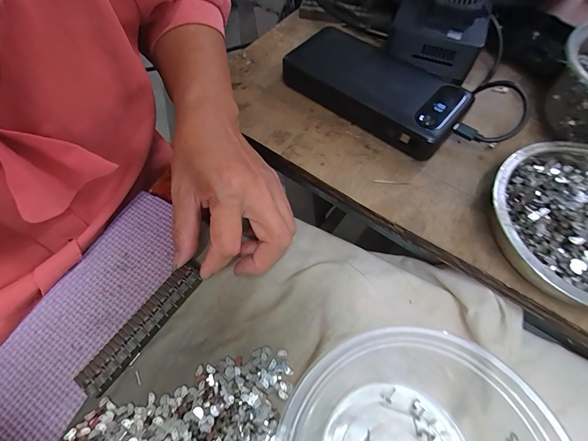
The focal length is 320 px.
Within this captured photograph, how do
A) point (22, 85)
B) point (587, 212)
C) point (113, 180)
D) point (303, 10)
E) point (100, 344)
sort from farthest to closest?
point (303, 10) → point (113, 180) → point (100, 344) → point (587, 212) → point (22, 85)

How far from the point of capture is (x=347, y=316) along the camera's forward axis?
0.222 metres

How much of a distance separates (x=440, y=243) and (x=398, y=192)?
4.9 centimetres

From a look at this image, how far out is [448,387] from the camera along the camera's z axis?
8.01 inches

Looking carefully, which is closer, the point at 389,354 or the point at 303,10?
the point at 389,354

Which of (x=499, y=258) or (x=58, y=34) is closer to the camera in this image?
(x=58, y=34)

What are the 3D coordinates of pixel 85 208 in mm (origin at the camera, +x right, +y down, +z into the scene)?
(-165, -9, 250)

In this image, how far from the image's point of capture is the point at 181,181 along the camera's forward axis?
0.219 metres

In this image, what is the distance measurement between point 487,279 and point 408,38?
0.714 feet

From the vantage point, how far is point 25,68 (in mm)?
167

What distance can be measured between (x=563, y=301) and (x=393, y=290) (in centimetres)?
10.2

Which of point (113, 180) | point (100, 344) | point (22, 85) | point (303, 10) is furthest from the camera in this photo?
point (303, 10)

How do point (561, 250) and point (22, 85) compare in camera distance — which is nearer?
point (22, 85)

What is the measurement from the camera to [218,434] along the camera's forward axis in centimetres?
18.3

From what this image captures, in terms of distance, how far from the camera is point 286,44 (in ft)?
1.092

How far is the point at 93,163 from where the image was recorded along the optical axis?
19.9cm

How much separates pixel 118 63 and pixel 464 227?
273 millimetres

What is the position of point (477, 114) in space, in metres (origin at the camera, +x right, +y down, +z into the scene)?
(0.163, -0.094, 0.280)

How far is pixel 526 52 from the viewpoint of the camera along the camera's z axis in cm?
30.7

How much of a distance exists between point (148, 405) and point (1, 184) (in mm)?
160

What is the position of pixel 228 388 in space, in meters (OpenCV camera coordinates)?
(-0.042, 0.106, 0.200)

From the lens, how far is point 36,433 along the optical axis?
0.194 m

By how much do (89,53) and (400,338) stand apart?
0.834 feet
